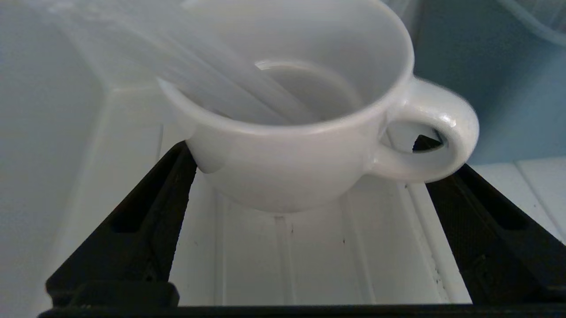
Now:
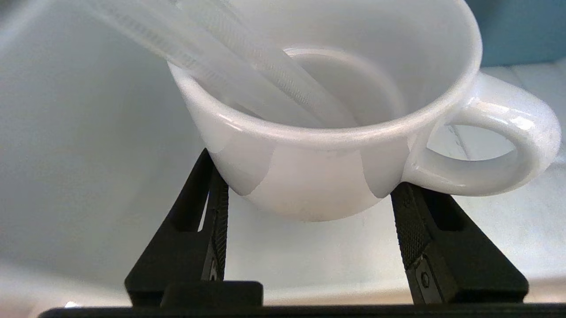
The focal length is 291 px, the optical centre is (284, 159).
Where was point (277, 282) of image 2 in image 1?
out of view
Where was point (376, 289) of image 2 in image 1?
out of view
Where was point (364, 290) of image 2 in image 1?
out of view
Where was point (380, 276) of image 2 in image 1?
out of view
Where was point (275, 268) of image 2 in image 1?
out of view
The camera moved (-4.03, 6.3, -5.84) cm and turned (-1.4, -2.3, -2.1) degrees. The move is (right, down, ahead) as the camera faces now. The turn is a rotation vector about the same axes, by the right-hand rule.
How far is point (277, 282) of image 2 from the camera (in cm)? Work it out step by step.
Same point in image 1: out of view, so can't triangulate
Depth by eye: about 14.7 cm
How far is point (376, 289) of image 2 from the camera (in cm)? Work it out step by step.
Same point in image 1: out of view, so can't triangulate
Depth by eye: about 14.5 cm
